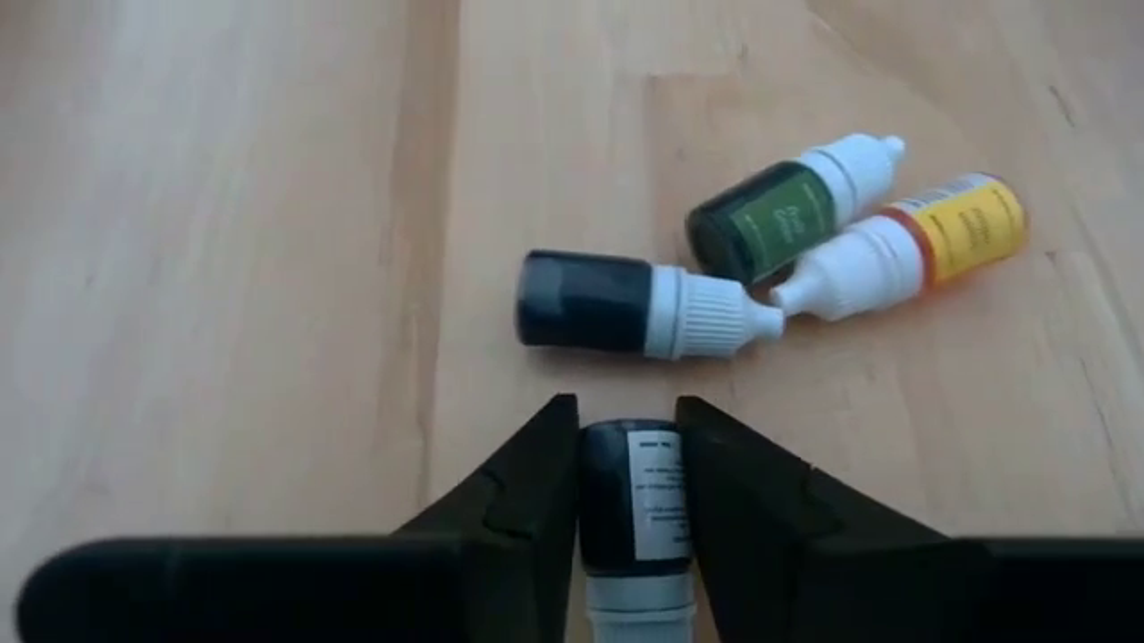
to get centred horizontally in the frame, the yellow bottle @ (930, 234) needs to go left.
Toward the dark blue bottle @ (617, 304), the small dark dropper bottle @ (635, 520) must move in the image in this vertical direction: up.
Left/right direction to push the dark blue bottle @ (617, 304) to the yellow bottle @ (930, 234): right.
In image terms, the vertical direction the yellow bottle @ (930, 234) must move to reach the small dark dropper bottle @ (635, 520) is down.
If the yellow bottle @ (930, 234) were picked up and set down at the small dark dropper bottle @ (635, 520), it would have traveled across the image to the left.
